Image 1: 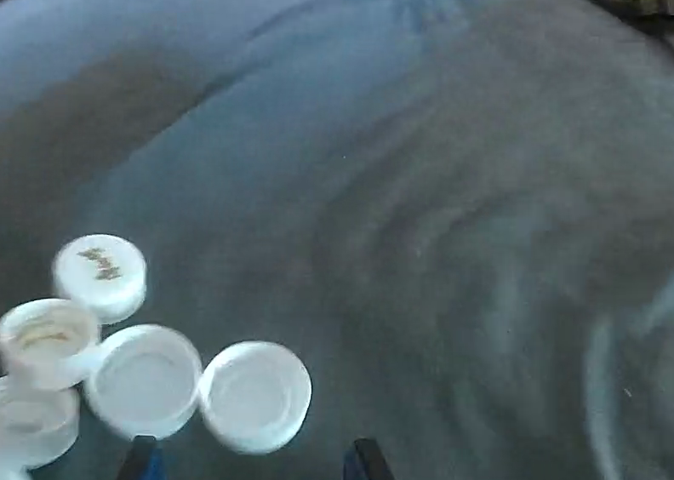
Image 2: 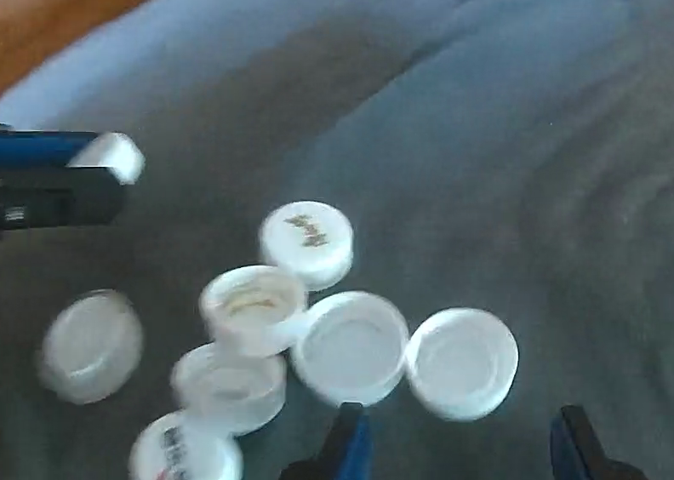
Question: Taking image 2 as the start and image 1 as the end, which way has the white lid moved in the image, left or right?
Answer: left

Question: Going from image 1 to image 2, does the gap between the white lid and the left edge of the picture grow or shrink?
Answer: grow

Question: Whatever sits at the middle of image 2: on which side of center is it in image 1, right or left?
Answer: left

